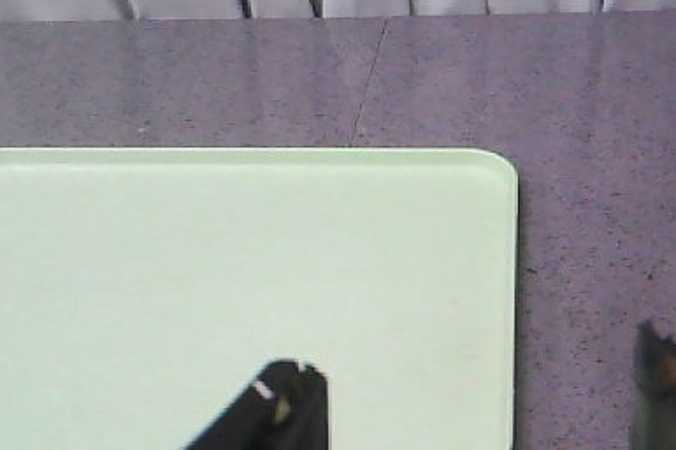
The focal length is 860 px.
- Is the tray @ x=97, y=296 less than 200 millimetres away from the gripper tips or not?
- No.
